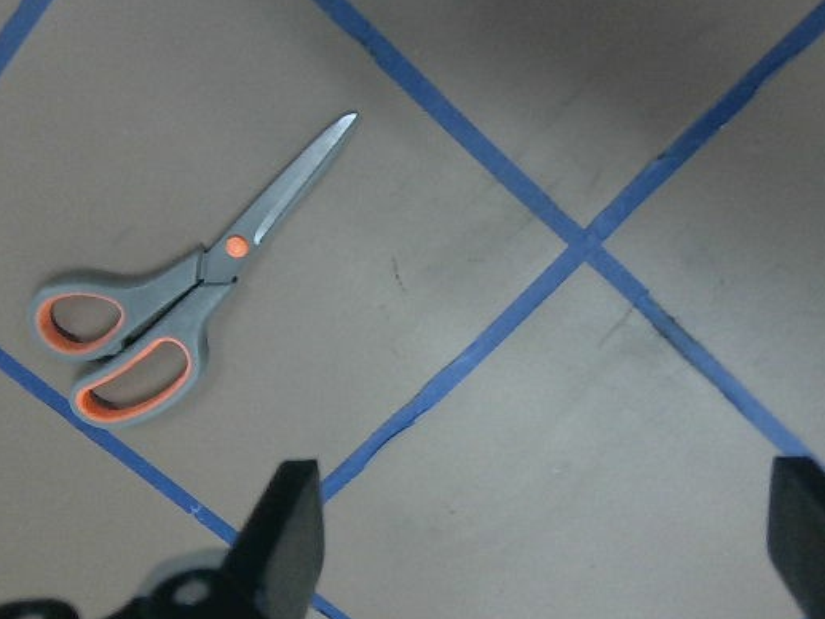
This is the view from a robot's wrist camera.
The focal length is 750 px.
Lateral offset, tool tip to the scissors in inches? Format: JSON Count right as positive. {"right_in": -6.6}
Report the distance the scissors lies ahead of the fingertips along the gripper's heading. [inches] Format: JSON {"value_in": 7.1}
